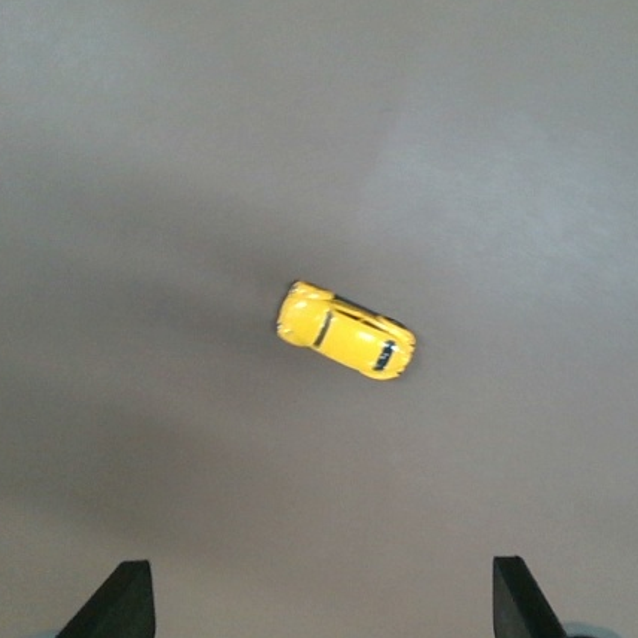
**Relative move from jaws to the yellow beetle car at 318,319 in centimeters? Roughly is fine.**
2 cm to the left, 6 cm up, 26 cm forward

